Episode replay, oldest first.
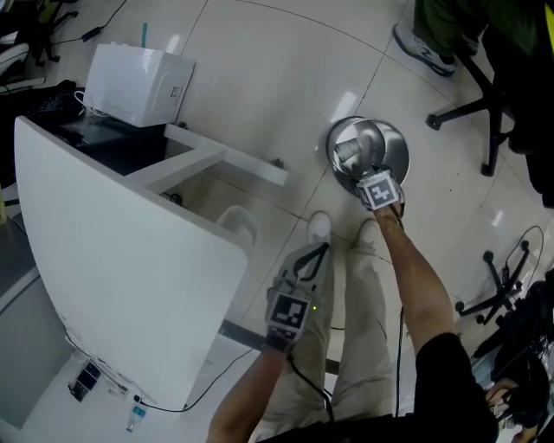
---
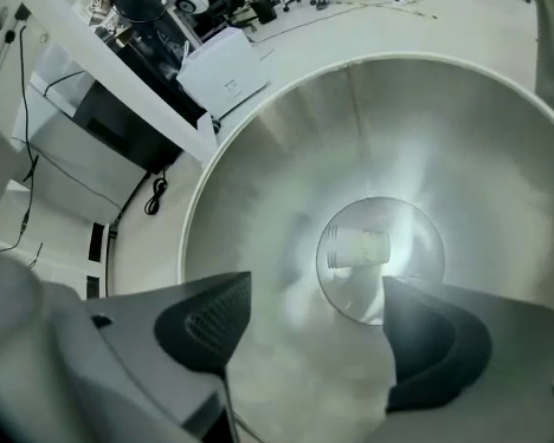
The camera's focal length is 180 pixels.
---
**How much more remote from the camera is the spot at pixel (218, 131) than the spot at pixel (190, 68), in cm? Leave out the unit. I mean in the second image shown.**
19.6

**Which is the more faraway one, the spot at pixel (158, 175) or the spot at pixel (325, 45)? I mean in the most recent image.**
spot at pixel (158, 175)

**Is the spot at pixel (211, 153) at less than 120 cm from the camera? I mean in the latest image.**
Yep

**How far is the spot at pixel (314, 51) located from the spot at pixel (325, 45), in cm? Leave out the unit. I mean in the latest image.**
7.2

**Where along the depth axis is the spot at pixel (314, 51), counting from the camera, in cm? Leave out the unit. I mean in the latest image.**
60.5

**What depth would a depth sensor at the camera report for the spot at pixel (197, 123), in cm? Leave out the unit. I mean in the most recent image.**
70.2

